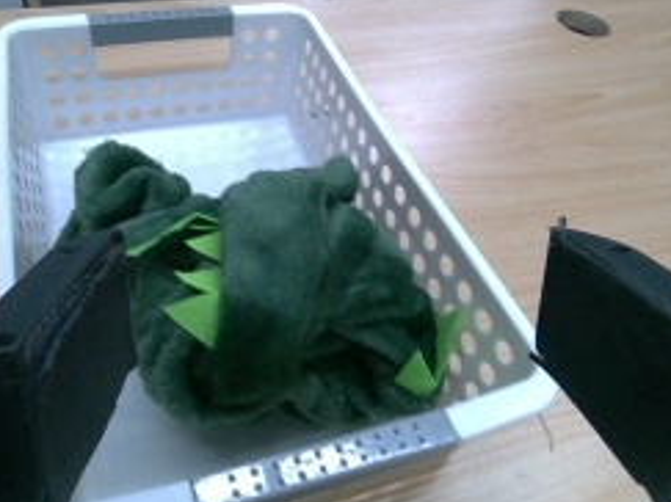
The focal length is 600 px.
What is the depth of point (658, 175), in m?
0.399
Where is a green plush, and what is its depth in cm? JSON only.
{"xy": [283, 321], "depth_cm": 18.7}
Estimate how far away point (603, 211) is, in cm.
36.9
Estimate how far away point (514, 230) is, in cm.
34.8
